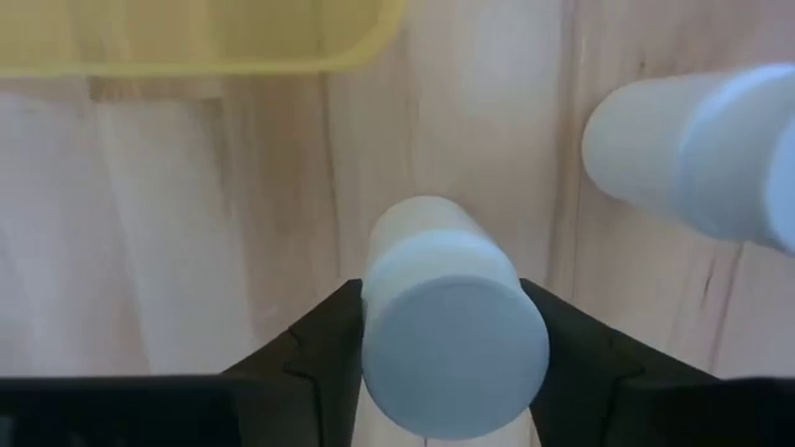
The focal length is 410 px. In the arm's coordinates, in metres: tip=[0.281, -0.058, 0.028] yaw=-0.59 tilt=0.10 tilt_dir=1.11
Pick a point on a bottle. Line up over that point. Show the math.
Bottle: at (454, 342)
Where the gripper would land: (439, 295)
Error right in the image ≈ 0.001 m
Error up in the image ≈ 0.006 m, ignoring height (the point only appears below the landing spot because of the viewpoint)
Image right, in the arm's axes = (cos(yaw), sin(yaw)) = (cos(-0.59), sin(-0.59)) = (0.831, -0.556)
Image up, in the arm's axes = (-sin(yaw), cos(yaw)) = (0.556, 0.831)
Move = error right × image right + error up × image up = 0.001 × (0.831, -0.556) + 0.006 × (0.556, 0.831) = (0.004, 0.004) m
New position = tip + move = (0.281, -0.058) + (0.004, 0.004) = (0.285, -0.054) m
Distance to move = √(0.004² + 0.004²) = 0.006 m
Already lined up (within 0.02 m)? 0.006 < 0.02, so yes
